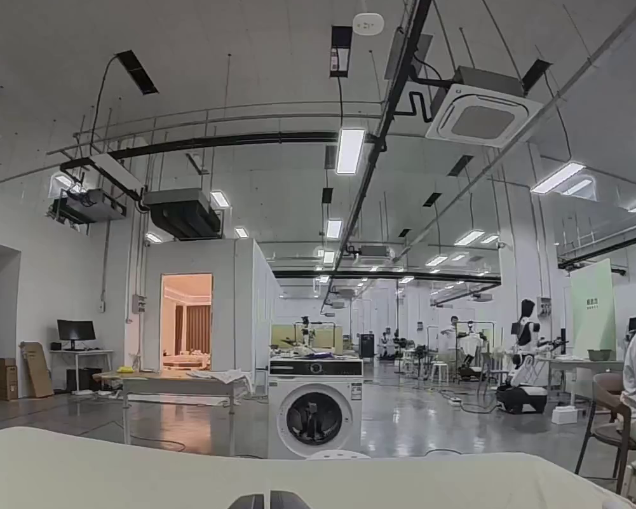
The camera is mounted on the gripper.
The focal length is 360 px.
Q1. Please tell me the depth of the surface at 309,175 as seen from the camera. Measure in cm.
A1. That's 970.8 centimetres.

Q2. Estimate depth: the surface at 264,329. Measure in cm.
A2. Close to 772.4 centimetres.

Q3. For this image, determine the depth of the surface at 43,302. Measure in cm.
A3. 484.0 centimetres, roughly.

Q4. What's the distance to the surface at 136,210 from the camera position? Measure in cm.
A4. About 685.5 centimetres.

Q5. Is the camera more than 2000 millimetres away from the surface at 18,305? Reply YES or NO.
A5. YES

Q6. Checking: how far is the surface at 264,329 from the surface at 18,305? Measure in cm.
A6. Estimated: 500.5 centimetres.

